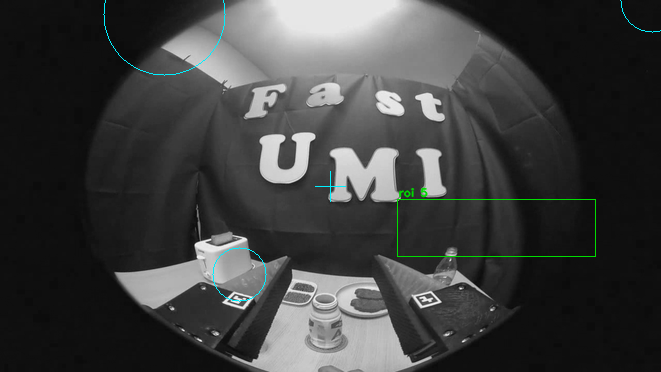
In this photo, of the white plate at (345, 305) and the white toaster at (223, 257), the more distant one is the white toaster.
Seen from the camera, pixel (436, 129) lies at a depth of 70 centimeters.
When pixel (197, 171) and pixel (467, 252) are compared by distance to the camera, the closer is pixel (467, 252).
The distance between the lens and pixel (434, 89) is 70 centimeters.
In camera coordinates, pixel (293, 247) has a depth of 73 centimeters.
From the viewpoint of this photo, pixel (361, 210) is 71 centimeters away.
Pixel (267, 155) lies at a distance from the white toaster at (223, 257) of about 56 centimeters.
